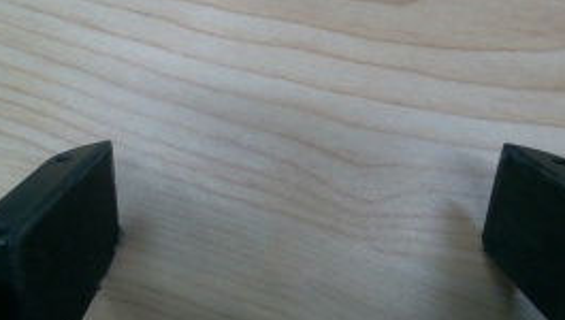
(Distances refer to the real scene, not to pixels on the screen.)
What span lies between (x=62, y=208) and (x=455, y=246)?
8.0 centimetres

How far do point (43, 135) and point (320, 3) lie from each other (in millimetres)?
84

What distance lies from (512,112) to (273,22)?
0.220 ft

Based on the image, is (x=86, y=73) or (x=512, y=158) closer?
(x=512, y=158)

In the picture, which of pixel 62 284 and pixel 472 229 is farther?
pixel 472 229

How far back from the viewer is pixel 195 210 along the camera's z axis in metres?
0.105

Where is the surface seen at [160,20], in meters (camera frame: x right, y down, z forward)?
(-0.035, -0.040, 0.129)

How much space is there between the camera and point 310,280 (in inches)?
3.90

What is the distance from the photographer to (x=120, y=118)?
114mm

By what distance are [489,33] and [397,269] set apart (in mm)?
74

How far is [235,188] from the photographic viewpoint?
107mm

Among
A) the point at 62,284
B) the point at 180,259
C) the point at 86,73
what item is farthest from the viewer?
the point at 86,73

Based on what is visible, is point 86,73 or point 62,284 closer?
point 62,284

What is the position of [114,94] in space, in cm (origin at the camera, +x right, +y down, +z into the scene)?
(-4.4, -1.7, 11.7)

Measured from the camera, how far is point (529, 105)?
121 mm

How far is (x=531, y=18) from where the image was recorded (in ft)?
0.442

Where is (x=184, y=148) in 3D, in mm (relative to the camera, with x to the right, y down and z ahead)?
(-24, -3, 111)

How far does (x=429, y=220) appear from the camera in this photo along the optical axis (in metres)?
0.106

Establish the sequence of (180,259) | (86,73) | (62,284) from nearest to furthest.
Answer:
(62,284) → (180,259) → (86,73)

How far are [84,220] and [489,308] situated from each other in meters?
0.082

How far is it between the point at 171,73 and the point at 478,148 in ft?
0.261

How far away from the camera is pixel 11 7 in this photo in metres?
0.129

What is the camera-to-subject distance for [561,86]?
0.125 meters
